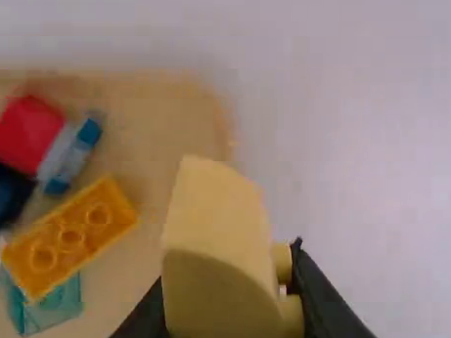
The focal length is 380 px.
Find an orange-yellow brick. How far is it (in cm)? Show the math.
Pixel: (68, 237)
Edges: (13, 278), (125, 195)
Size in the image = √((125 − 13)² + (278 − 195)²) = 139 px
Actual size ≈ 7.2 cm
Depth = focal length × actual size / size in the image = 380 × 7.2 / 139 = 19.7 cm
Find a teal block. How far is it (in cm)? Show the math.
Pixel: (48, 303)
Edges: (8, 303), (83, 303)
Size in the image = 83 − 8 = 75 px
Actual size ≈ 4.3 cm
Depth = focal length × actual size / size in the image = 380 × 4.3 / 75 = 21.8 cm
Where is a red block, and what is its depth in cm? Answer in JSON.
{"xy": [23, 133], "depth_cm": 19.4}
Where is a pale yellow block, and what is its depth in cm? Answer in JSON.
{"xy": [215, 267], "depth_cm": 6.3}
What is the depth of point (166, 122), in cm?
21.0
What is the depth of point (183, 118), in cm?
20.9
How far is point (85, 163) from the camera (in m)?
0.22
